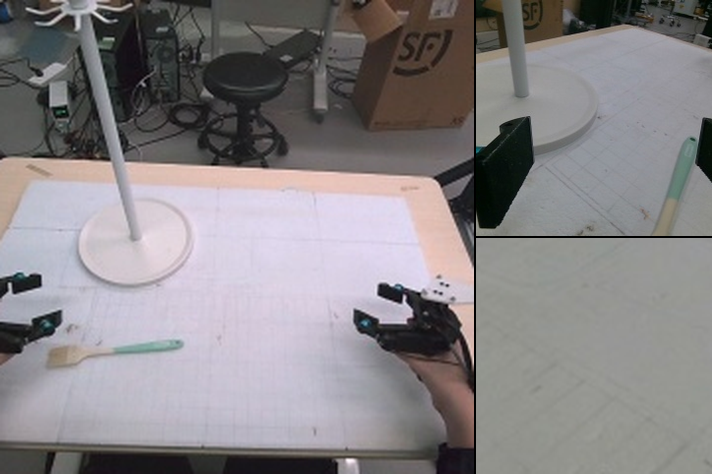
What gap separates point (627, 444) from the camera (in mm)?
197

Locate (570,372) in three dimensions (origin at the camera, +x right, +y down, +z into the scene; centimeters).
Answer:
(-1.1, 0.8, 23.5)

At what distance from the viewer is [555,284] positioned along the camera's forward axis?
299 mm

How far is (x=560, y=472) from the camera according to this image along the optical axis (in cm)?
19.1

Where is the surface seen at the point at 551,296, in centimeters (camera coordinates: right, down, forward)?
(-2.4, -3.3, 29.0)

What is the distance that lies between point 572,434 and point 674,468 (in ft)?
0.144

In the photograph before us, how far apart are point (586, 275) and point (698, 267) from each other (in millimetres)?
64

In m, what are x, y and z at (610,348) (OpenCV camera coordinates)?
(0.008, -0.003, 0.244)

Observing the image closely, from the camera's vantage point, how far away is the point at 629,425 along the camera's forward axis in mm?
204

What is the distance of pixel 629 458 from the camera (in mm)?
191

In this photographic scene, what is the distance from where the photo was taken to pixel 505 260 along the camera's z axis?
33.5 cm

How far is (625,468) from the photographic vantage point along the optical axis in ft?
0.615

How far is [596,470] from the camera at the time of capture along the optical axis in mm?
189

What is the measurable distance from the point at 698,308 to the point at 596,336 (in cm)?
5.3

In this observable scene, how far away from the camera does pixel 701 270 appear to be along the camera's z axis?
11.18 inches
